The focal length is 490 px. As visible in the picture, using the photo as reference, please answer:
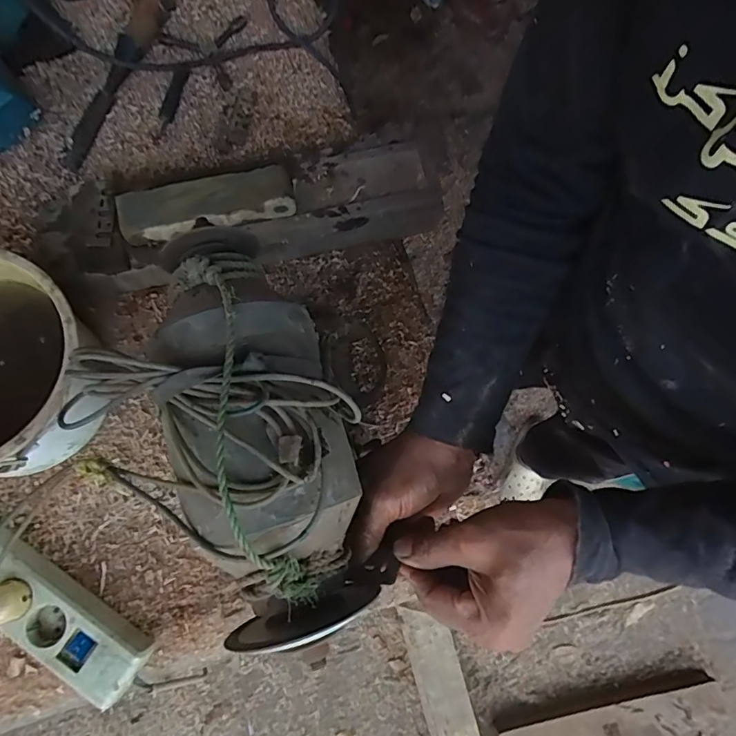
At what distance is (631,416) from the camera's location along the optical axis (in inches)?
16.54

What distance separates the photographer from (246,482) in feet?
1.02

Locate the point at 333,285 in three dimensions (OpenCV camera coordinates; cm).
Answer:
(-4.2, -10.2, 60.1)

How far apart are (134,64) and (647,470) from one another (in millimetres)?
773

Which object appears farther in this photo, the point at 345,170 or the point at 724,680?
the point at 724,680

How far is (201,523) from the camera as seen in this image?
318 millimetres

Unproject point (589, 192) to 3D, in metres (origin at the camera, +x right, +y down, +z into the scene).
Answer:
(0.173, -0.136, 0.379)

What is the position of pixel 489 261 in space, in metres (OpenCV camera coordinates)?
(0.098, -0.086, 0.394)

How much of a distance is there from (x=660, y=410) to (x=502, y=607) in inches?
7.90

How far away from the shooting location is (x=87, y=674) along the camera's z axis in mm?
462

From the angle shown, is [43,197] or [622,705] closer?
[43,197]

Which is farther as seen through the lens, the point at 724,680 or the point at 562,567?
the point at 724,680

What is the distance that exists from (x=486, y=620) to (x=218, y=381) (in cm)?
23.1

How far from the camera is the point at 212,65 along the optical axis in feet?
2.16

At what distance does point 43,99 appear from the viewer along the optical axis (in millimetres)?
635

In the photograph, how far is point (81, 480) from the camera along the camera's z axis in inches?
21.13

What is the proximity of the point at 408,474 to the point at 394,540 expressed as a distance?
5.7cm

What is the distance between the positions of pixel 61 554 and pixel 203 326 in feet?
1.21

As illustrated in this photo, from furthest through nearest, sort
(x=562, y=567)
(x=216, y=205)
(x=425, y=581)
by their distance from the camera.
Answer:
(x=216, y=205)
(x=425, y=581)
(x=562, y=567)

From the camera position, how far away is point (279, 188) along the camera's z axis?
54.2 cm

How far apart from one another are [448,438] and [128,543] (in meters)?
0.38

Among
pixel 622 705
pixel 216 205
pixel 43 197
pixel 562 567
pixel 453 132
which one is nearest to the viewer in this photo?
pixel 562 567

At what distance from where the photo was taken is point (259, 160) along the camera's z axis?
0.64 metres
